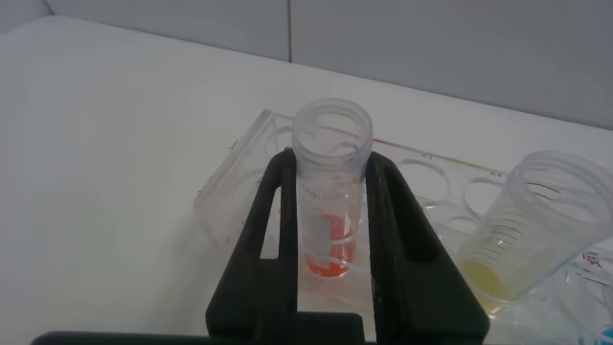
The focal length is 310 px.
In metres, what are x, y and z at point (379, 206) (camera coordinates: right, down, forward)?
(0.024, 0.010, 0.100)

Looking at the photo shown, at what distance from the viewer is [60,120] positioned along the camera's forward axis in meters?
0.315

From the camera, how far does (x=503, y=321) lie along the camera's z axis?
0.575 feet

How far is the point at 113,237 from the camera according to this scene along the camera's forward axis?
22.3cm

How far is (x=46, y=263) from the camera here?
210 mm

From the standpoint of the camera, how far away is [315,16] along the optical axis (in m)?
0.340

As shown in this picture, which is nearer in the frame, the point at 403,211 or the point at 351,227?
the point at 403,211

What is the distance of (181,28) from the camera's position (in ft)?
1.386

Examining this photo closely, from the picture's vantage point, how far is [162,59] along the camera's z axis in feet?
1.298

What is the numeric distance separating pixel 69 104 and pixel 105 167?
0.123 m

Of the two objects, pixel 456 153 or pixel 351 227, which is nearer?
pixel 351 227

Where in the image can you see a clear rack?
(239,172)

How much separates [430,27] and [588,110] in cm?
17.1

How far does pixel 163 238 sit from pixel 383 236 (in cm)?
18.4

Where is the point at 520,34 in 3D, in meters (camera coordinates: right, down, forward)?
(0.194, -0.127, 0.276)

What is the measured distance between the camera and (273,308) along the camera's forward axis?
70 mm

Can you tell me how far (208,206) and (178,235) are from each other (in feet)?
0.100

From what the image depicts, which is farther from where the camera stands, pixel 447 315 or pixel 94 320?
pixel 94 320
